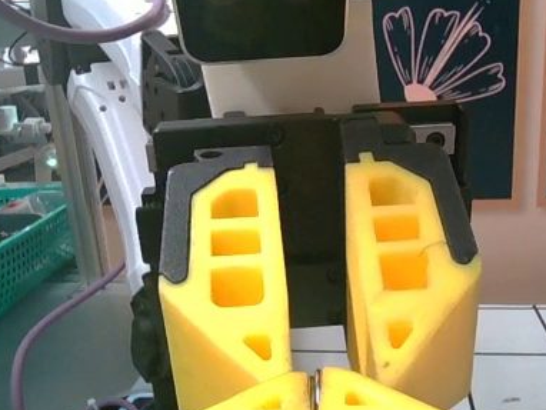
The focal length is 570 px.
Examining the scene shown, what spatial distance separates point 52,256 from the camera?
0.845 meters

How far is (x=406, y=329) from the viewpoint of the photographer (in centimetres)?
10.5

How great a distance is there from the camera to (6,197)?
964 mm

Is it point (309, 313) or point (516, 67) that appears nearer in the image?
point (309, 313)

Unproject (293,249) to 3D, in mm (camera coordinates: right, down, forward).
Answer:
(6, 13, 172)

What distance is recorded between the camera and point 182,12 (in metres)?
0.141

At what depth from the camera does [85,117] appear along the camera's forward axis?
48.3cm

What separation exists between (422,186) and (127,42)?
30.5 cm

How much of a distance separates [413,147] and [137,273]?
335 mm

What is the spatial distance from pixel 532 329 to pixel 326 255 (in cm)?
52.8

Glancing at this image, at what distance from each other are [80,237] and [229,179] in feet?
2.376

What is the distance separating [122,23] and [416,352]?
33.2 cm

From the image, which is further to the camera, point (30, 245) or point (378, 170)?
point (30, 245)

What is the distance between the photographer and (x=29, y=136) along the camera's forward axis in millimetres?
1250

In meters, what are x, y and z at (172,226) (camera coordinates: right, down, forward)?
(-0.022, 0.005, 0.127)

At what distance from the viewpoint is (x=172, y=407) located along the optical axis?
0.457 metres

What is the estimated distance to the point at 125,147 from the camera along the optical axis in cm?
46.2

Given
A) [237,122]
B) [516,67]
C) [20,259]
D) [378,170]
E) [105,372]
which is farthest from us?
[20,259]

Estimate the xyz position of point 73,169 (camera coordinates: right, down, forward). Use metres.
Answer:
(-0.270, -0.049, 0.779)

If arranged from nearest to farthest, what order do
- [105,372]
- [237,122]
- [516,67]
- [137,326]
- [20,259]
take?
1. [237,122]
2. [137,326]
3. [105,372]
4. [516,67]
5. [20,259]

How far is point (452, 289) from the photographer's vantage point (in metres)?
0.110

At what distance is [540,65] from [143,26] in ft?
1.647

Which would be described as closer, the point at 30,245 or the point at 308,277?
the point at 308,277
